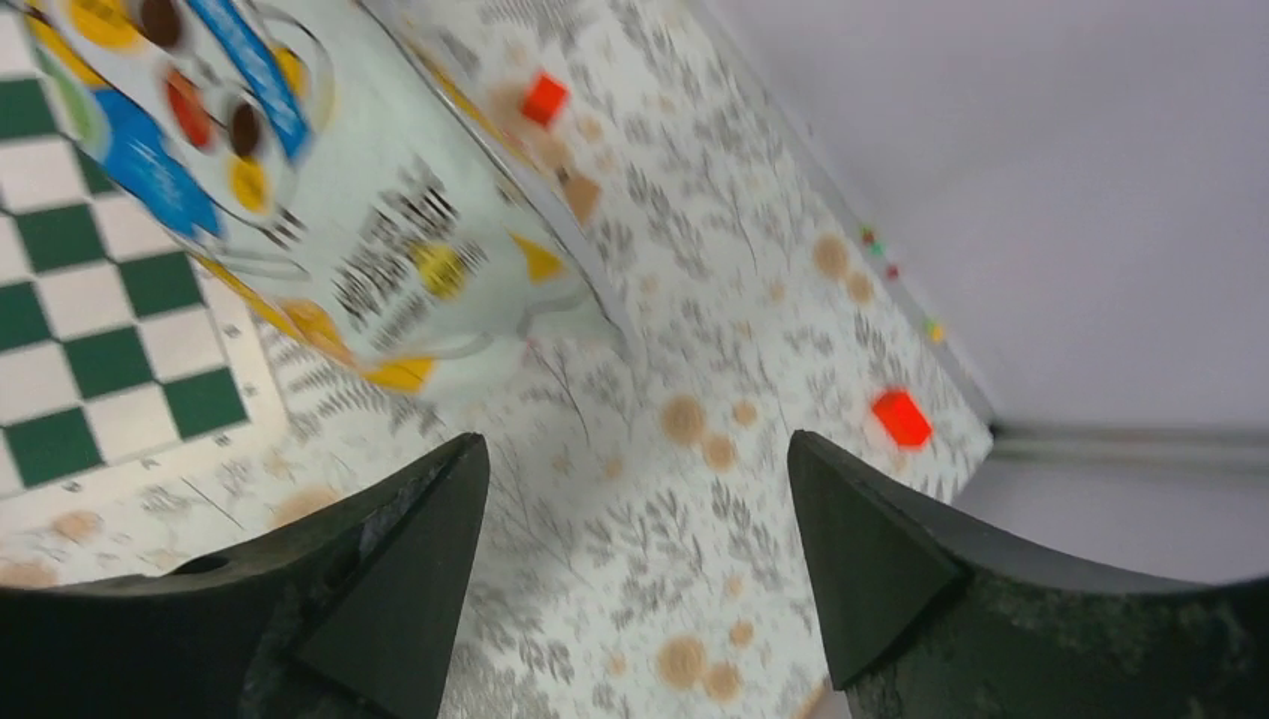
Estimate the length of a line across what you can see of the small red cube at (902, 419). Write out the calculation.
Physical span: about 5.5 cm
Endpoints: (883, 394), (923, 445)
Apparent span = sqrt((923 - 883)^2 + (445 - 394)^2) = 65 px
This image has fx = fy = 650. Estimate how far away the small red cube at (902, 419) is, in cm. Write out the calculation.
Depth = focal length * physical span / apparent span = 650 * 5.5 / 65 = 55.0 cm
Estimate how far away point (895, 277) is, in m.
0.61
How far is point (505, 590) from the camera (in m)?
0.44
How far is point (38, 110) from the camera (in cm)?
36.3
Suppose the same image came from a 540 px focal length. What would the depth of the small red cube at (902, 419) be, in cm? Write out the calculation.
Depth = focal length * physical span / apparent span = 540 * 5.5 / 65 = 45.7 cm
